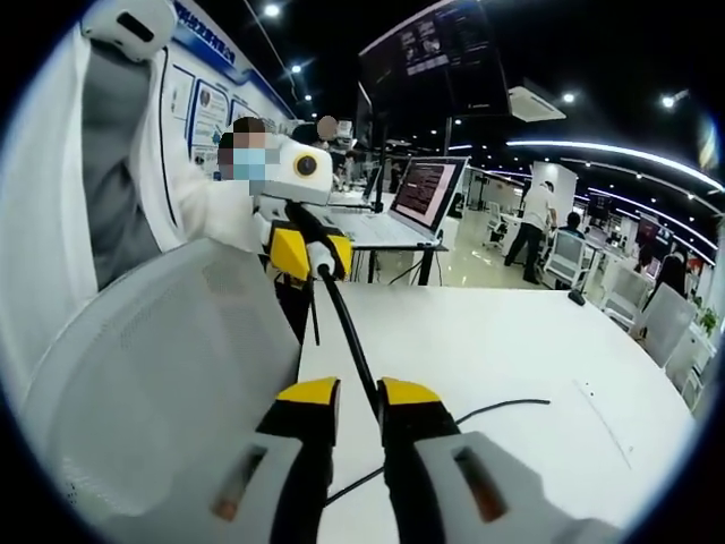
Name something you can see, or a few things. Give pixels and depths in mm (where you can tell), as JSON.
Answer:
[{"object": "cable", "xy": [346, 329]}, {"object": "laptop screen", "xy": [425, 193], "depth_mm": 669}]

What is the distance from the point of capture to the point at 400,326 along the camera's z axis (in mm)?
504

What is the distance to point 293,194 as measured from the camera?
0.720 feet

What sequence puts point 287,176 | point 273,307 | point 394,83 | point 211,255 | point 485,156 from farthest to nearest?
1. point 485,156
2. point 394,83
3. point 273,307
4. point 211,255
5. point 287,176

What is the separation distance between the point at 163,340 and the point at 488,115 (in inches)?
26.97

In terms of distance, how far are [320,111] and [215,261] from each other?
196.40 inches

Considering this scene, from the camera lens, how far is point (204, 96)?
1313mm

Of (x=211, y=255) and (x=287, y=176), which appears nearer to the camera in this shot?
(x=287, y=176)

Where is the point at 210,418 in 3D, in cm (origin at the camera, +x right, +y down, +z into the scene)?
(-16.7, 15.9, 18.8)

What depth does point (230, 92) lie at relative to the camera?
5.566ft

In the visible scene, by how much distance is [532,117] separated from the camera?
2099 mm

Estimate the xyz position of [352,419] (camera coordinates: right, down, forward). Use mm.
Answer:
(-13, 202, 288)

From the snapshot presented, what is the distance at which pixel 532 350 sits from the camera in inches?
17.25

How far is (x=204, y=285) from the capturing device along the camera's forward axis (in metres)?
0.242

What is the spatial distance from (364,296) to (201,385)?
1.506ft

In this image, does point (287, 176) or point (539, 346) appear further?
point (539, 346)

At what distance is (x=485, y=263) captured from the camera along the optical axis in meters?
3.209

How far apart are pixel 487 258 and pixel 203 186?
12.591ft
